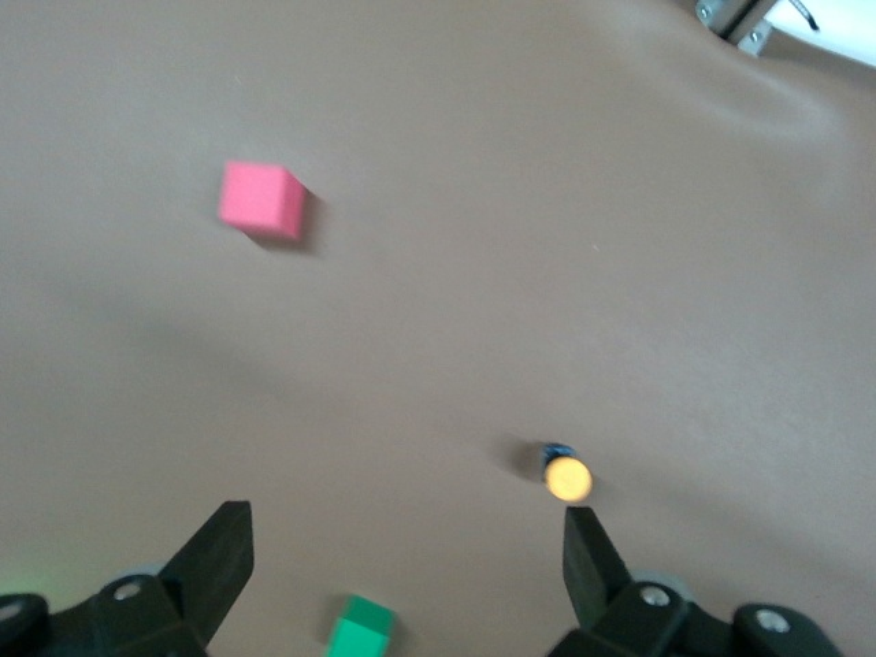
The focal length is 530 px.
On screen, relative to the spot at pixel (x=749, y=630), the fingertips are higher.
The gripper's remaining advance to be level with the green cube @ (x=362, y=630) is 32.4 cm.
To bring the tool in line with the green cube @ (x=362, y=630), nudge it left.
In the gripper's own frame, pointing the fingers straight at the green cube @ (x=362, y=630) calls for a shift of 6.8 cm left and 25.3 cm down.
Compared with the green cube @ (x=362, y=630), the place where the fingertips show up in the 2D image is higher.
